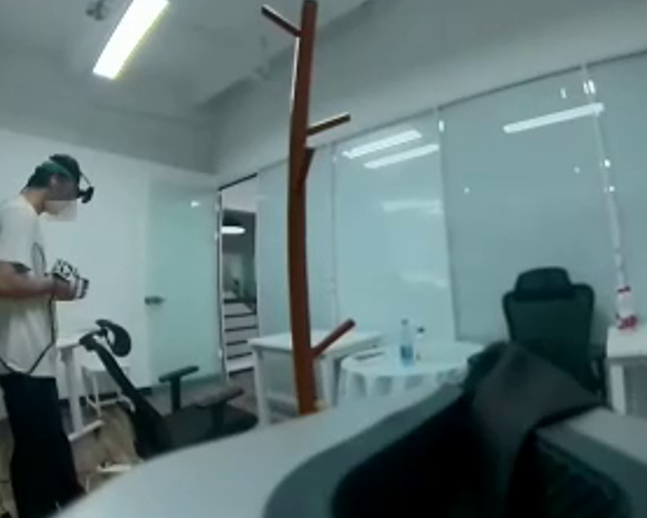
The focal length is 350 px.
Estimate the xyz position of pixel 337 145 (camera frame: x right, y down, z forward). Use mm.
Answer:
(93, -1018, 3158)

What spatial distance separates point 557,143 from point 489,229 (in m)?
0.736

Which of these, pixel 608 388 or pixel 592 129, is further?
pixel 592 129

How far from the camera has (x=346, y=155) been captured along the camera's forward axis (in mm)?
3069

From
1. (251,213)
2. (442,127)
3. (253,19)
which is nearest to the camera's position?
(442,127)

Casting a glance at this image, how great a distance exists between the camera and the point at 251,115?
4231 millimetres

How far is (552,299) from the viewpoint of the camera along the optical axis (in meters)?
1.652

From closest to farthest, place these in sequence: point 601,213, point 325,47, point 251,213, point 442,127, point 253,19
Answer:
point 601,213 → point 442,127 → point 253,19 → point 325,47 → point 251,213

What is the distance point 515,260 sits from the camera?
1.998m

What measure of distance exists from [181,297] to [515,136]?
4003 mm

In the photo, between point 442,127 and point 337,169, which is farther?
point 337,169

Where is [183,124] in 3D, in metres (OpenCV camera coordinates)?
(-1.847, -1.624, 4.483)

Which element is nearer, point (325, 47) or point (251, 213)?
point (325, 47)

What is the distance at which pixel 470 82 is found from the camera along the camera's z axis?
2214 millimetres

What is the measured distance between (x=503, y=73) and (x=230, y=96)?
3724mm

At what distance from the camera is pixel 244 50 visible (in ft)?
11.322

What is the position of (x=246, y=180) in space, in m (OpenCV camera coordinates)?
(-0.933, -0.903, 4.320)

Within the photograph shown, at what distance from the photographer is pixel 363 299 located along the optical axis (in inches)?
113.25

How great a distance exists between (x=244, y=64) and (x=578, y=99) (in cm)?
340.4

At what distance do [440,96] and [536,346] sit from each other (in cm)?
192.5

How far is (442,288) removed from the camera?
2.362m

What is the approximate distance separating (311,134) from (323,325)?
2.657 metres

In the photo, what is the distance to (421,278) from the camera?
2485mm
